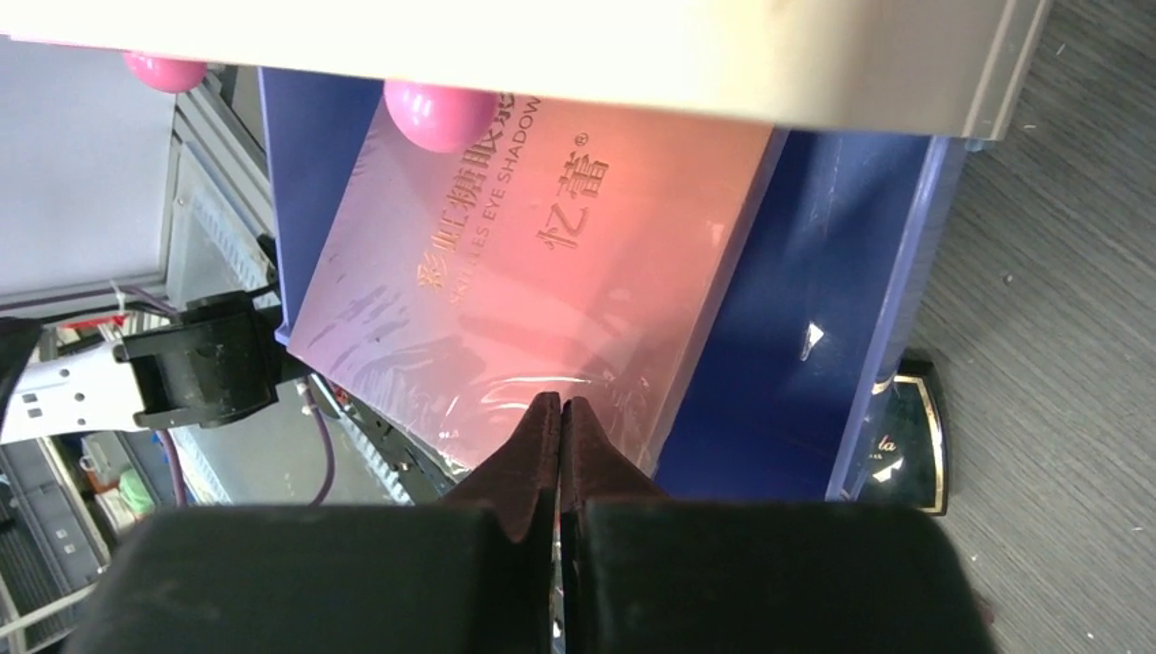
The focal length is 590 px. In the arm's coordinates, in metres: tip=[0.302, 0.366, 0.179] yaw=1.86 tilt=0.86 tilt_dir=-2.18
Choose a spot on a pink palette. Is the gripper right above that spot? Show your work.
Pink palette: at (545, 259)
Where the gripper would land: (769, 305)
Error right in the picture ≈ -0.019 m
Error up in the picture ≈ 0.034 m
Picture right, in the arm's axes = (cos(yaw), sin(yaw)) = (cos(1.86), sin(1.86)) = (-0.285, 0.958)
Picture up, in the arm's axes = (-sin(yaw), cos(yaw)) = (-0.958, -0.285)
Move = error right × picture right + error up × picture up = -0.019 × (-0.285, 0.958) + 0.034 × (-0.958, -0.285) = (-0.027, -0.028) m
Goal = tip + move = (0.302, 0.366) + (-0.027, -0.028) = (0.275, 0.338) m
Distance to move = √((-0.027)² + (-0.028)²) = 0.039 m
Lined up (within 0.02 m)? 0.039 ≥ 0.02, so no
